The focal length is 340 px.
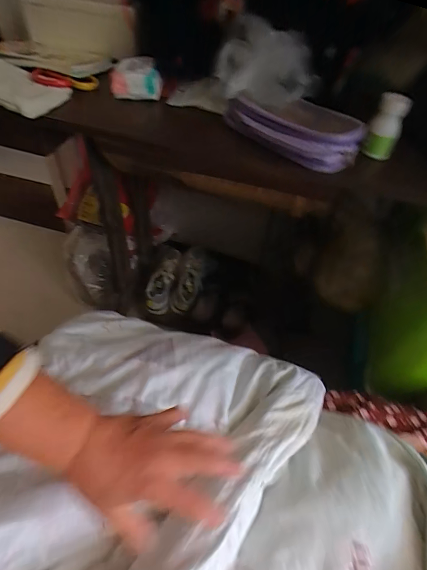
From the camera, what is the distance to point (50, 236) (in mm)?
1377

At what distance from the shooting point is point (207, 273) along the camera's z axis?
115.3 centimetres

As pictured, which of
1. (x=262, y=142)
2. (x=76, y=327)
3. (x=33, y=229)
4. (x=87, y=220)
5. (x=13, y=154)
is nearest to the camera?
(x=262, y=142)

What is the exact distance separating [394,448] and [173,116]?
25.59 inches

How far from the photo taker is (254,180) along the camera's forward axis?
613mm

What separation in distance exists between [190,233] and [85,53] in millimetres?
636

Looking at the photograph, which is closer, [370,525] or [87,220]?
[370,525]

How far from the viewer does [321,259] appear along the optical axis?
86.4 cm

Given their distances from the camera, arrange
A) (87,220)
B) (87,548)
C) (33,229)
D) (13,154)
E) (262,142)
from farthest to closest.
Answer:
(13,154)
(33,229)
(87,220)
(262,142)
(87,548)

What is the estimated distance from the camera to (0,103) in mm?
539

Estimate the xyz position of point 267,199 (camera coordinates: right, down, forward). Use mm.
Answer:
(104, -165, 666)

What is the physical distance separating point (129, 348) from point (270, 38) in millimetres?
531

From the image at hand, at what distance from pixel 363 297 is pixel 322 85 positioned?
0.472 metres

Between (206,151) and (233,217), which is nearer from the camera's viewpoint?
(206,151)

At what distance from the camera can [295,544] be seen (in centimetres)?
40.5

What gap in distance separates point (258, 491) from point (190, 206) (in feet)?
2.899

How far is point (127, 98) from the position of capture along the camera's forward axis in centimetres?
61.7

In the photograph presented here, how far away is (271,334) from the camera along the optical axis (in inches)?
45.02

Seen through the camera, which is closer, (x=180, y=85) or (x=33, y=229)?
(x=180, y=85)

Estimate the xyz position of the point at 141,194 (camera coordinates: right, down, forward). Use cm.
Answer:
(-22.5, -28.2, 106.9)

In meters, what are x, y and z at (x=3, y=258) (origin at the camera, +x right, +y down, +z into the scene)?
(-0.893, -0.113, 1.456)

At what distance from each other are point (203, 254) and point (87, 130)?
0.687 metres

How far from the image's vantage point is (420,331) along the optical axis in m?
0.610
